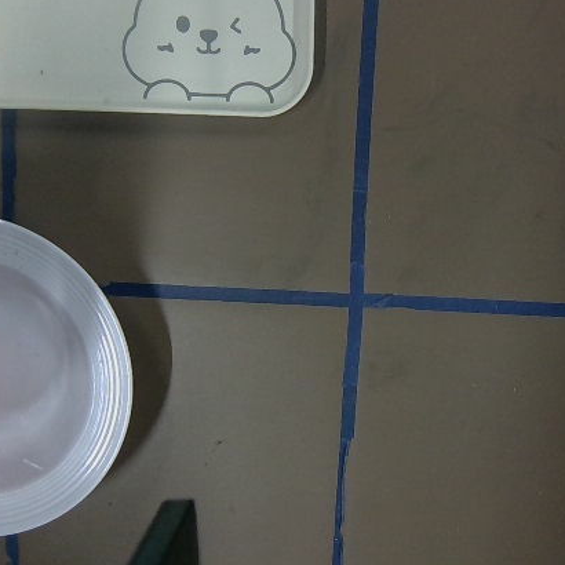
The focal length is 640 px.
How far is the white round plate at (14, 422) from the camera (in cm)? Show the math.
True span ≈ 21.5 cm
Edges: (14, 225), (14, 532)
Span in the image = 532 - 225 = 307 px
Depth = focal length * true span / span in the image = 640 * 21.5 / 307 = 44.8 cm
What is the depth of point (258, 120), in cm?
43.5
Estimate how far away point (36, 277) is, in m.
0.419
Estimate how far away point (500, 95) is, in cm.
43.5
